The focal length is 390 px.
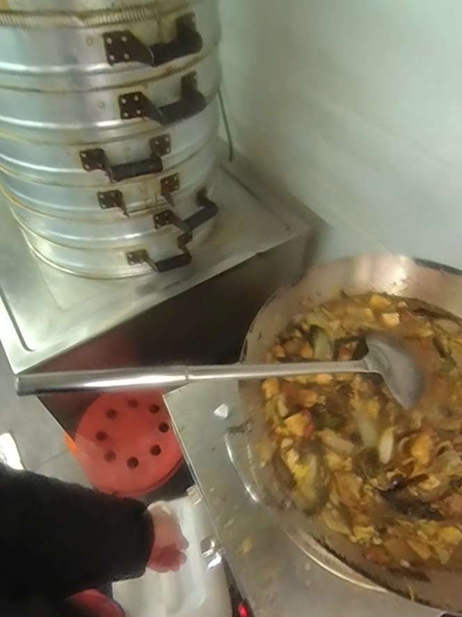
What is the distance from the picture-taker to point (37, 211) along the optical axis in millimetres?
1030

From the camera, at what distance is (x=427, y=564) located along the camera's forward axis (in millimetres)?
456

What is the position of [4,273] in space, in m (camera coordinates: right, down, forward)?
(-0.693, -0.107, 1.203)

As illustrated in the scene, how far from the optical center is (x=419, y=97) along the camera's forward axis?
0.993 meters

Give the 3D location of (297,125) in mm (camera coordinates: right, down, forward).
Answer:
(219, -605, 1297)

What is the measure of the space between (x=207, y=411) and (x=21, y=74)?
27.49 inches

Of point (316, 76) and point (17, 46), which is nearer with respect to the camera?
point (17, 46)

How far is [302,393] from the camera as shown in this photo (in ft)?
1.899

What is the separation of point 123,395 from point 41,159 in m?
0.697

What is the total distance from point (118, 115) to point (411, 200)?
77.4cm

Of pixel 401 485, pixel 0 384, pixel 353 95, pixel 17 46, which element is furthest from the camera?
pixel 0 384

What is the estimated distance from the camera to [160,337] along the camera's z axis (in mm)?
1398

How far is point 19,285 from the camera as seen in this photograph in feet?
3.840

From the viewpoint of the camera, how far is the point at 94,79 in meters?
0.736

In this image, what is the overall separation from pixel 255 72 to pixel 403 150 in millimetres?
544

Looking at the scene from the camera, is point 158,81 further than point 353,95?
No

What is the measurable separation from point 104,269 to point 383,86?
0.902 meters

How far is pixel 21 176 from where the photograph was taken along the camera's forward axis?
957mm

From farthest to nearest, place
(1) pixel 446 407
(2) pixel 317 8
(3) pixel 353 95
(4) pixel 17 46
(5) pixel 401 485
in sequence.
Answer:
1. (3) pixel 353 95
2. (2) pixel 317 8
3. (4) pixel 17 46
4. (1) pixel 446 407
5. (5) pixel 401 485

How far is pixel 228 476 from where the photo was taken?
2.150ft

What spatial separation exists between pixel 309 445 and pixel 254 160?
45.77 inches

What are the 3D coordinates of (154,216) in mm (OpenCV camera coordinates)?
(-199, -237, 1019)

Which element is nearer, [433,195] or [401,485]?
[401,485]
